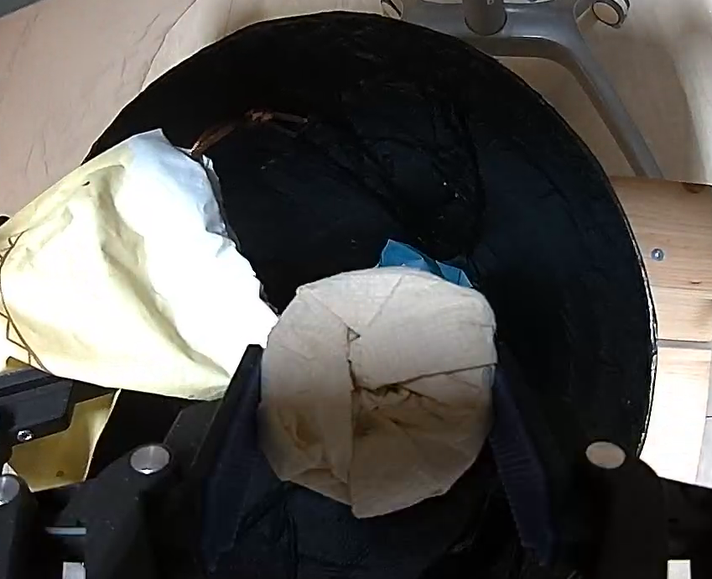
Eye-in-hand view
Determine the additional camera distance of the point at (54, 396) over the point at (104, 488). [centimetres] -> 4.7 centimetres
Determine the additional camera distance of the point at (668, 94) over the point at (233, 499). [centimetres] -> 68.8 centimetres
Determine the additional camera distance of the point at (63, 28) over the point at (348, 409). [centimetres] -> 110.8 centimetres
I'd like the distance from the camera to the point at (538, 423). [centimetres] -> 8.6 centimetres
